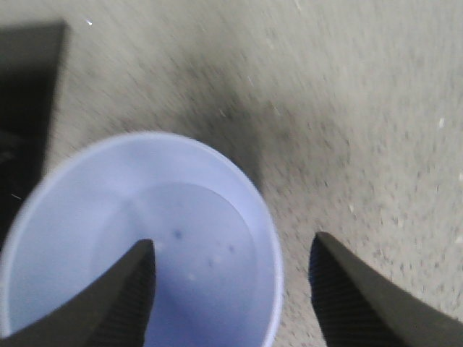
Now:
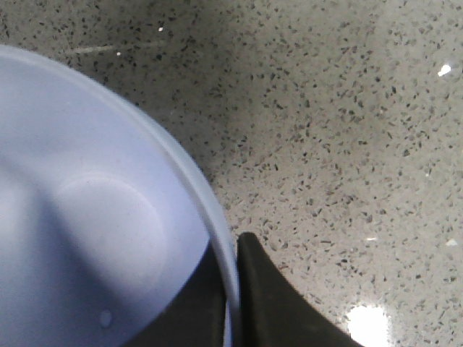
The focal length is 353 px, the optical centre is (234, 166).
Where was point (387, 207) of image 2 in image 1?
[409, 214]
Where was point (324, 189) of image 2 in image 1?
[361, 200]
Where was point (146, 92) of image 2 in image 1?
[237, 133]
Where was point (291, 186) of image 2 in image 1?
[337, 197]
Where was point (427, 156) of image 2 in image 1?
[436, 178]
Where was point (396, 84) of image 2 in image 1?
[409, 131]
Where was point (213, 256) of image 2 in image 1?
on the gripper
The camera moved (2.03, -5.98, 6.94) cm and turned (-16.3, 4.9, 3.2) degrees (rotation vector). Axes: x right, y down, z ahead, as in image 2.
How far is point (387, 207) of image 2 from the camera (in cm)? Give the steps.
Match in image 1: (409, 214)
Lens distortion: small
Without the rotation = (409, 214) rotated by (16.3, -4.9, -3.2) degrees = (373, 104)
Shift in y = 104 - 207 = -103 px
Pixels from centre = 104 - 166 = -62 px
Depth = (focal length × move down - pixels from centre × move ahead) / shift = (353 × (-5.98) - (-62) × 6.94) / (-103) = (-2110.94 - (-430.28)) / (-103) = -1680.66 / (-103) = 16.3 cm
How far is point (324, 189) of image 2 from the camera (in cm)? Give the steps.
Match in image 1: (361, 200)
Lens distortion: small
Without the rotation = (361, 200) rotated by (16.3, -4.9, -3.2) degrees = (328, 93)
Shift in y = 93 - 189 = -96 px
Pixels from centre = 93 - 166 = -73 px
Depth = (focal length × move down - pixels from centre × move ahead) / shift = (353 × (-5.98) - (-73) × 6.94) / (-96) = (-2110.94 - (-506.62)) / (-96) = -1604.32 / (-96) = 16.7 cm
